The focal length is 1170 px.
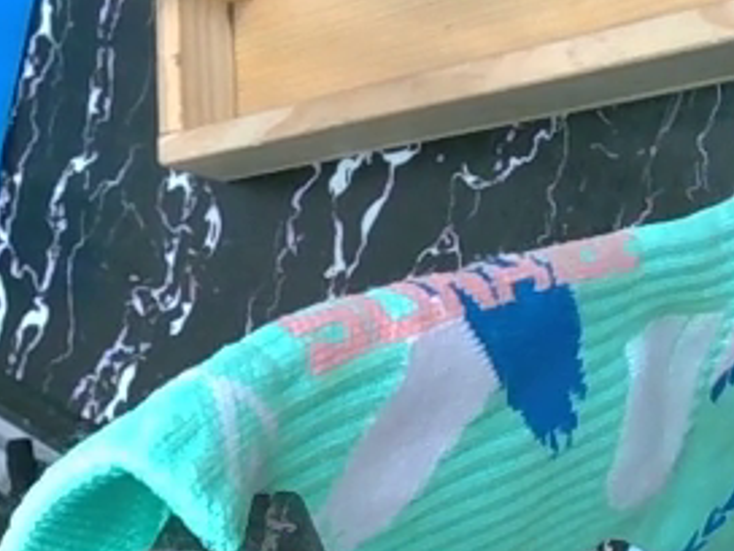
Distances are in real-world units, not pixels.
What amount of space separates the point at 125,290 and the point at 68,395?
0.259 feet

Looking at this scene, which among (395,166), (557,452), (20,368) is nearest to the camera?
(557,452)

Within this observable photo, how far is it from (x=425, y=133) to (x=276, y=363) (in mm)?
440

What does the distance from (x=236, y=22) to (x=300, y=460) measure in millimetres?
535

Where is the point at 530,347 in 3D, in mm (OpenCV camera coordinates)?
(25, 11, 182)

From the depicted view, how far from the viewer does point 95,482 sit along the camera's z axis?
0.129 metres

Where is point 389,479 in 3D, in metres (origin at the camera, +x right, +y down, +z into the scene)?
(0.003, 0.029, 0.163)

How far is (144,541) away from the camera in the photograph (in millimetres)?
136

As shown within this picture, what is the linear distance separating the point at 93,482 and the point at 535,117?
0.451 meters

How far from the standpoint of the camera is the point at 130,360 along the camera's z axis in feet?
2.247

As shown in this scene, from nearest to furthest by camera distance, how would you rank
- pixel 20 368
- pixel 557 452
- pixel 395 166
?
pixel 557 452, pixel 395 166, pixel 20 368

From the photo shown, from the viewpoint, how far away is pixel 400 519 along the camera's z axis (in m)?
0.168

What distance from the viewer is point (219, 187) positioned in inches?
25.92

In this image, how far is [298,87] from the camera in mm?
627

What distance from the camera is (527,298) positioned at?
0.182 meters

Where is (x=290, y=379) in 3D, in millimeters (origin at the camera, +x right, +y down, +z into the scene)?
(-10, 13, 146)

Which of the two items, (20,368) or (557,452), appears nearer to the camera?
(557,452)

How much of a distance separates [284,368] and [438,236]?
440mm

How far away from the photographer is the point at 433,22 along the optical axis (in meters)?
0.587

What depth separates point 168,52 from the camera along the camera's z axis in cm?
61.6

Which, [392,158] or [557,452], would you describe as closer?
[557,452]
